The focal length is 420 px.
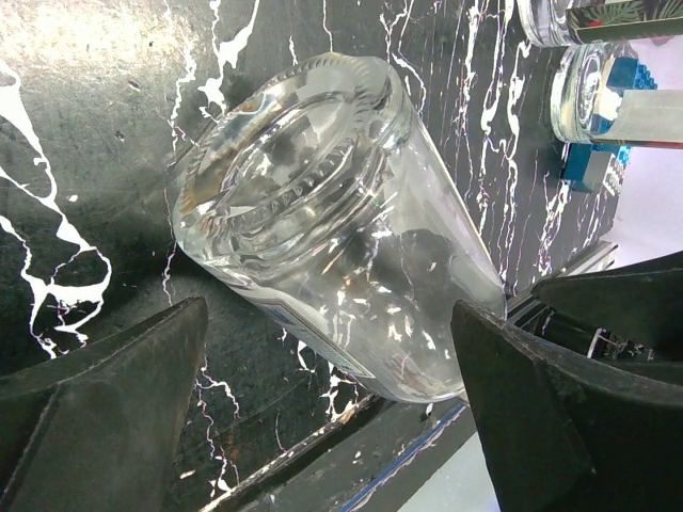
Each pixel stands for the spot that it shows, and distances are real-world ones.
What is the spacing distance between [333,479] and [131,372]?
0.239 metres

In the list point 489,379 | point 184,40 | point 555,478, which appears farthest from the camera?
point 184,40

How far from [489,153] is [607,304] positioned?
140 millimetres

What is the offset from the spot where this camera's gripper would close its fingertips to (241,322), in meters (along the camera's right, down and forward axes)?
(-0.042, 0.012, 0.048)

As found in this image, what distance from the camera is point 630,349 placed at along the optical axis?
0.415 meters

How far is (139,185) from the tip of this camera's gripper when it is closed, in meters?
0.082

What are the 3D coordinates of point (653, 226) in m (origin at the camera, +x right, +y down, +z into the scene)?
(0.489, -0.050, 0.631)

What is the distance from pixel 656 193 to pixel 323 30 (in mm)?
645

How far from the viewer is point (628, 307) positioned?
0.236 metres

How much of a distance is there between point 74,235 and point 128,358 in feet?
0.227

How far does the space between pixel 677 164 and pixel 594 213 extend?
149 mm

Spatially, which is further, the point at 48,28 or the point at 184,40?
the point at 184,40

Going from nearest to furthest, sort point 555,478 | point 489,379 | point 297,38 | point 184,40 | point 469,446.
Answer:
point 555,478, point 489,379, point 184,40, point 297,38, point 469,446

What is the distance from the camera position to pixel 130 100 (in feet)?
0.463

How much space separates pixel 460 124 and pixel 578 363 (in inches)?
8.93

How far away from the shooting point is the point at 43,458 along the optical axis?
66 mm

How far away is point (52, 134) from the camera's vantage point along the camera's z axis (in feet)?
0.421

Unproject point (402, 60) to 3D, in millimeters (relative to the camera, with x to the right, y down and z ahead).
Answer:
(38, -110, 229)

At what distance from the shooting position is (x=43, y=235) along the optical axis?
0.133m

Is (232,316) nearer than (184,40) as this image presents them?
No

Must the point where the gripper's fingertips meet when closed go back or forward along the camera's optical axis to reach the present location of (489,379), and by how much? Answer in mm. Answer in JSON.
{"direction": "back", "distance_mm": 33}

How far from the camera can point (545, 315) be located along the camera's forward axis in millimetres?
487

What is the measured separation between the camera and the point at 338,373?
0.852 ft

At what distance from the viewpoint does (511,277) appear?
1.362 ft

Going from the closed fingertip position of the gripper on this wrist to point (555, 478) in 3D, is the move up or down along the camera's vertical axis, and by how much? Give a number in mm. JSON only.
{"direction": "down", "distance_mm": 26}

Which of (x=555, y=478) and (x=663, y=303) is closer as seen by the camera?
(x=555, y=478)

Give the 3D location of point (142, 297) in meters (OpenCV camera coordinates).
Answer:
(-0.074, 0.015, 0.161)
